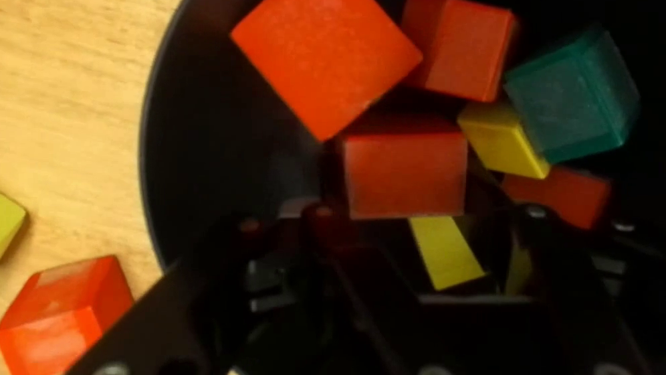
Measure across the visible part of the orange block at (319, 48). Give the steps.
Real size ≈ 4.0 cm
Edges: (274, 89), (374, 0)
Size in the image = sqrt((374 - 274)^2 + (89 - 0)^2) = 134 px
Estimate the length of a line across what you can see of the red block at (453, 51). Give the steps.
Real size ≈ 2.9 cm
Edges: (444, 93), (465, 0)
Size in the image = sqrt((465 - 444)^2 + (93 - 0)^2) = 95 px
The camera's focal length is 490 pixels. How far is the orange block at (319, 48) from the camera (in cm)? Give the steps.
Depth = focal length * real size / size in the image = 490 * 4.0 / 134 = 14.6 cm
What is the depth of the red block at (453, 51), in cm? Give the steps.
Depth = focal length * real size / size in the image = 490 * 2.9 / 95 = 15.0 cm
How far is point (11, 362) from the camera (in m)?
0.19
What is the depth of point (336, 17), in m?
0.15
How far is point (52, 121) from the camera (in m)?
0.20
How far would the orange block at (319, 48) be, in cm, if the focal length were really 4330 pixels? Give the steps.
Depth = focal length * real size / size in the image = 4330 * 4.0 / 134 = 129.3 cm
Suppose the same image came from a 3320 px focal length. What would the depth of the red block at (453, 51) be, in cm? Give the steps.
Depth = focal length * real size / size in the image = 3320 * 2.9 / 95 = 101.3 cm
